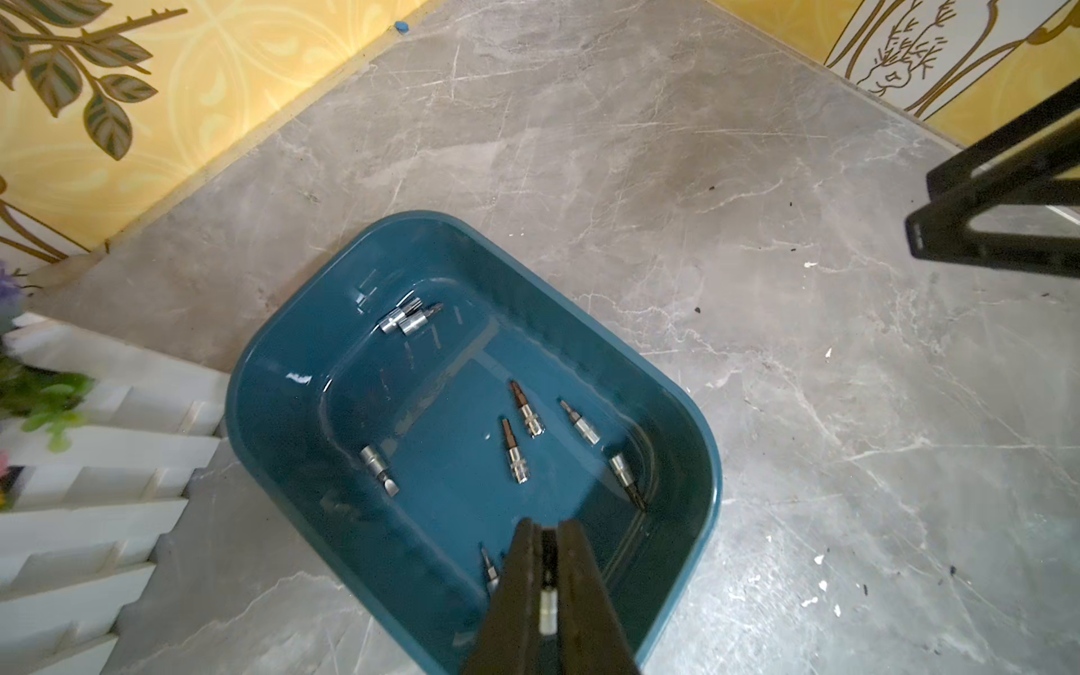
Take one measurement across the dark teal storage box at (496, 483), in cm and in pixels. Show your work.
Real size ~ 24.1 cm
Endpoints: (280, 309), (666, 620)
Apparent size = sqrt((666 - 280)**2 + (620 - 309)**2) = 496 px
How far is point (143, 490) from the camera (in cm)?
21.5
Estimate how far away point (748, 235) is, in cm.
30.4
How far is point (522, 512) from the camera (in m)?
0.24
